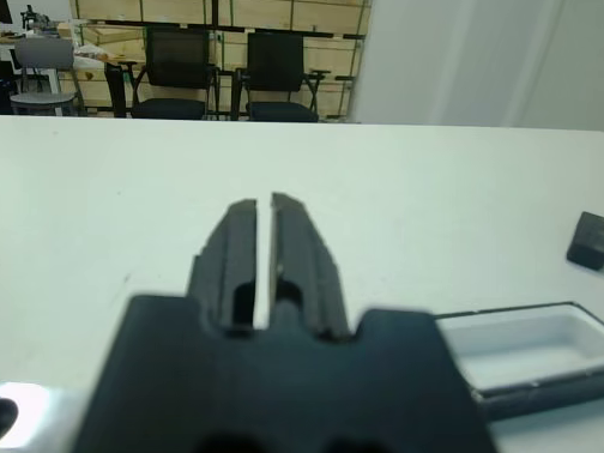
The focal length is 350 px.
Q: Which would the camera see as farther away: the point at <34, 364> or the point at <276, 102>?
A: The point at <276, 102>.
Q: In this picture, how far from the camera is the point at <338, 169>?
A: 457 millimeters.
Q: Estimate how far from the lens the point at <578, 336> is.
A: 210 millimeters.
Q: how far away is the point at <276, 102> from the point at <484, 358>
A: 2527 millimeters.
